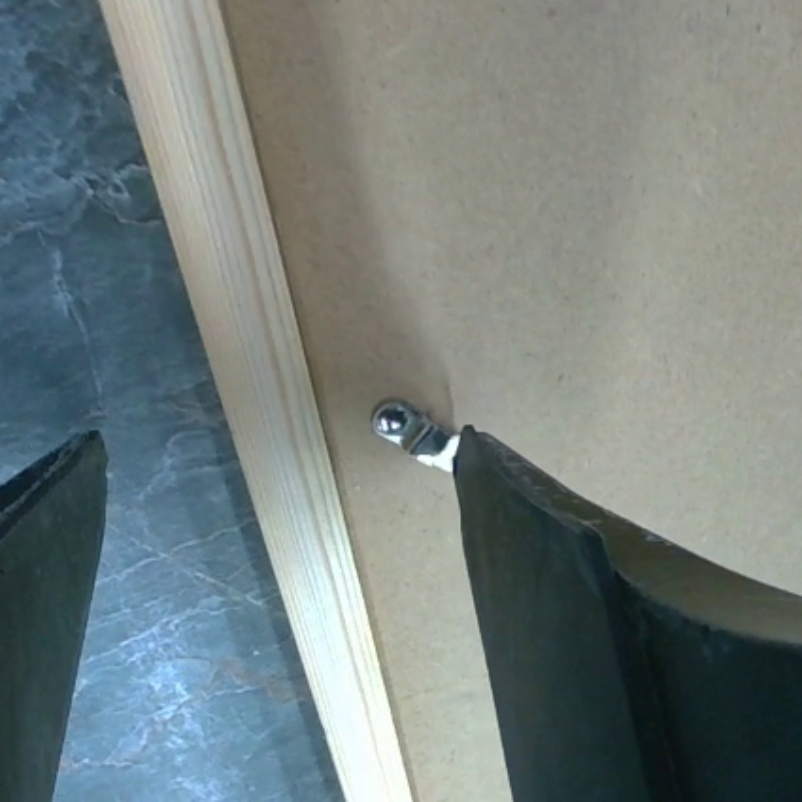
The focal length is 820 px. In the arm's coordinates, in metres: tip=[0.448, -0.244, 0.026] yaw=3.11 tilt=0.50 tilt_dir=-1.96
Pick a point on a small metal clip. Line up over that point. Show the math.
Small metal clip: pixel (404, 425)
Spot straight below the gripper: (272, 427)
Gap right in the image ≈ 0.027 m
Gap up in the image ≈ -0.003 m
Image right, in the arm's axes = (cos(yaw), sin(yaw)) = (cos(3.11), sin(3.11)) = (-1.000, 0.032)
Image up, in the arm's axes = (-sin(yaw), cos(yaw)) = (-0.032, -1.000)
Move = gap right · image right + gap up · image up = 0.027 · (-1.000, 0.032) + (-0.003) · (-0.032, -1.000) = (-0.027, 0.004) m
Target = tip + move = (0.448, -0.244) + (-0.027, 0.004) = (0.421, -0.240) m
Distance to move = √((-0.027)² + 0.004²) = 0.027 m
Lined up to begin with (within 0.02 m)? 0.027 ≥ 0.02, so no
